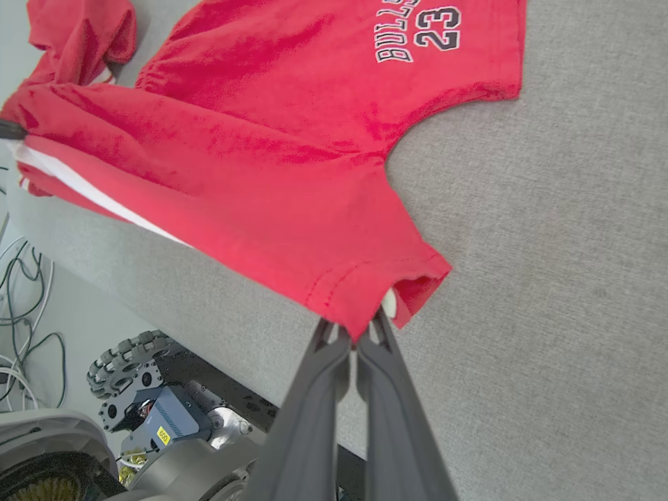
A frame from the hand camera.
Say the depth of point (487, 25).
0.207 m
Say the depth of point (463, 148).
0.209 m
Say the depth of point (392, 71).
0.227 m
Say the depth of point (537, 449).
0.176 m
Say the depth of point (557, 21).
0.197 m
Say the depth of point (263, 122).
0.261 m
